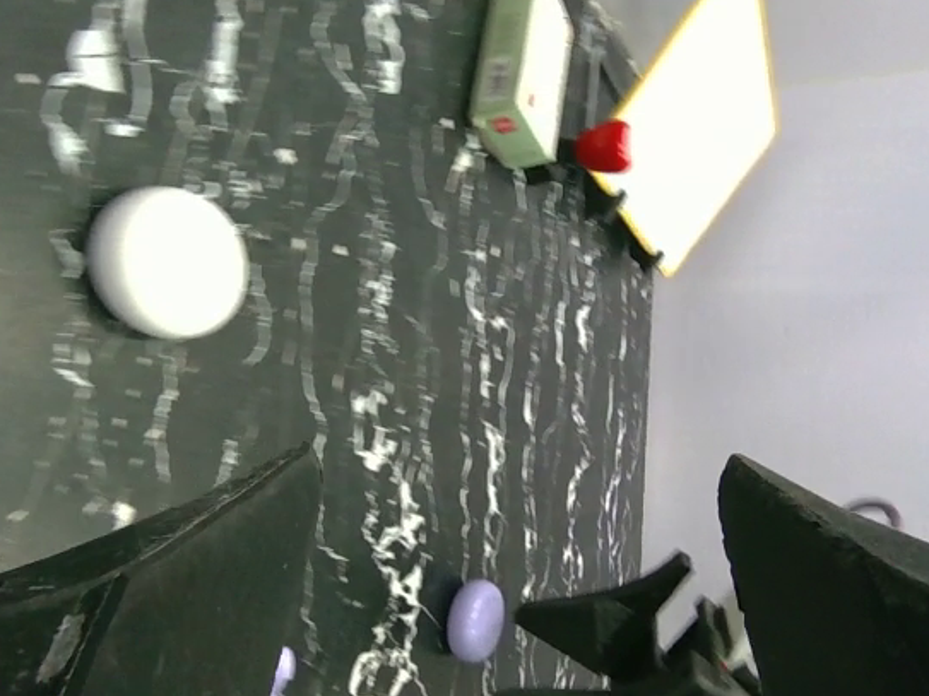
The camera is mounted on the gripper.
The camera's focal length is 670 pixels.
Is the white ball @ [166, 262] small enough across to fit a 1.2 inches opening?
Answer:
no
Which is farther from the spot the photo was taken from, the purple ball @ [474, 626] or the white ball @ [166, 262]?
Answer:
the purple ball
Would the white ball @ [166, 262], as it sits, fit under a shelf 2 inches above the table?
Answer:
yes
